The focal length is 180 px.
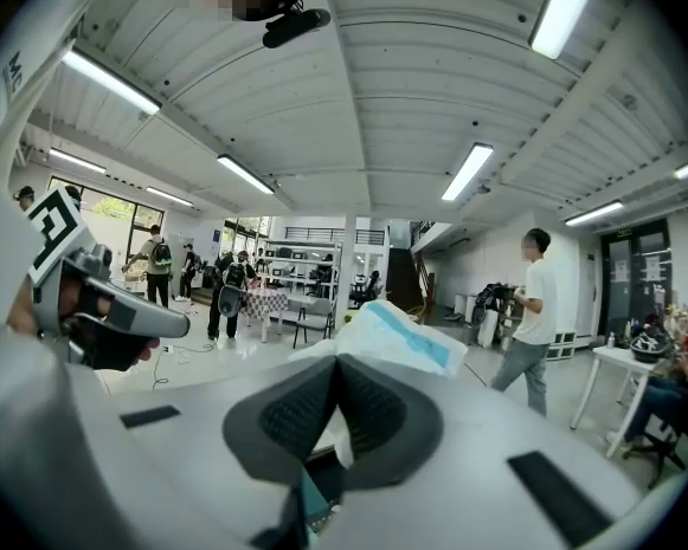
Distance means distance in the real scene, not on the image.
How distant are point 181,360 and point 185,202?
3.742 m

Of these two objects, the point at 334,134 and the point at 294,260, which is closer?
the point at 334,134

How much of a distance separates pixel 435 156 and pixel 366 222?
317.9 cm

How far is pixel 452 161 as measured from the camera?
198.1 cm

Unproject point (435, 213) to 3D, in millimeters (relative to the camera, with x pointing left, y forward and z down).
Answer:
(-1978, 3518, -1311)

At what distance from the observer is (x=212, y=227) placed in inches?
193.94

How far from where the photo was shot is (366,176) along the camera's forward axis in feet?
8.046

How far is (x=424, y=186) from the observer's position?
2.762 metres

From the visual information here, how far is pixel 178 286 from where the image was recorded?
4009 mm

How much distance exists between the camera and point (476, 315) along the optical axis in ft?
10.319

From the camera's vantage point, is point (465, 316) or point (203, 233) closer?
point (465, 316)

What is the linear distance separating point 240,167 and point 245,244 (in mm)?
3190

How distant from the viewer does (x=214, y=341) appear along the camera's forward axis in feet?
7.370

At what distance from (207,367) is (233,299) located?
104.5 centimetres

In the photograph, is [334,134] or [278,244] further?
[278,244]

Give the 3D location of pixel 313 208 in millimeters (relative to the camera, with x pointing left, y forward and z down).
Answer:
(731, 4065, -1587)

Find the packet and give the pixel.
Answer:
(394, 331)

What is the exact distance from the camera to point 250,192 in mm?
3446
